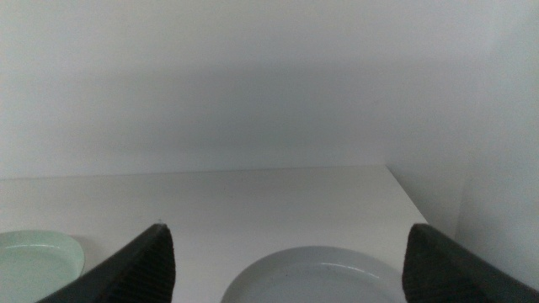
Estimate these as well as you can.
> How much left-right adjustment before the fingers are lined up with the grey bowl at pixel (312, 273), in m? Return JSON. Use signs: + is right.
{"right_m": 0.039}
> How much left-right adjustment before the fingers are lined up with the mint bowl at pixel (38, 257), in m? Return JSON. Count right as positive.
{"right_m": -0.270}
> How far is the mint bowl at pixel (38, 257) displaced vertically from the end effector's aim, in the end effector frame, in m? Return JSON. Count down as positive.
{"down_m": 0.191}
